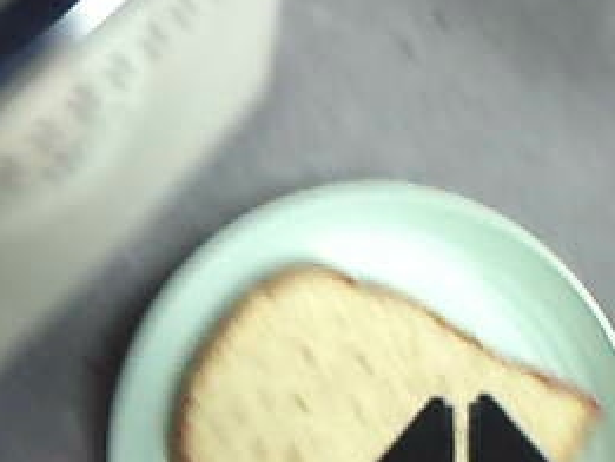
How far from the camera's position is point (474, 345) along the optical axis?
0.43 meters

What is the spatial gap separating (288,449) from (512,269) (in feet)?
0.40

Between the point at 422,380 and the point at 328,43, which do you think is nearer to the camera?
the point at 422,380

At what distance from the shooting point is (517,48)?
1.633 feet

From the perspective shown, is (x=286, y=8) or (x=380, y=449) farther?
(x=286, y=8)

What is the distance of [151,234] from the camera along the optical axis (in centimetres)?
45.0

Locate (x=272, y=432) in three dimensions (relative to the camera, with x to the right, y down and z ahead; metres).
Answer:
(-0.012, 0.075, 0.409)

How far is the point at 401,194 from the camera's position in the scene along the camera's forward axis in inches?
18.04

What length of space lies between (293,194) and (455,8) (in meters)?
0.13

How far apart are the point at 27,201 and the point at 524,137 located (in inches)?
9.59

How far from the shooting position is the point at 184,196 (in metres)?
0.46

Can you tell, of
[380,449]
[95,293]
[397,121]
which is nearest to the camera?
[380,449]

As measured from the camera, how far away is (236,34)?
370 mm

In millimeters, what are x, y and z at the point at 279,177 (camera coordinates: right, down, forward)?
(-12, -23, 462)

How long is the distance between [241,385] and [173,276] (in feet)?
0.19

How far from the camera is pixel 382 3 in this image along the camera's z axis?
498 millimetres

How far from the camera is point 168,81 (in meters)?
0.34

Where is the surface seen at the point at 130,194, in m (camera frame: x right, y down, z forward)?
(-0.061, -0.013, 0.389)

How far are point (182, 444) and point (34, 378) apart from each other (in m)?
0.07

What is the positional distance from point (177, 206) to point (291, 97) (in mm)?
69

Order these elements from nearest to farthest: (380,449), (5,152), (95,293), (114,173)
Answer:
(5,152), (114,173), (380,449), (95,293)

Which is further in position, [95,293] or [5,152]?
[95,293]

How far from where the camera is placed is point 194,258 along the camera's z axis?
445mm
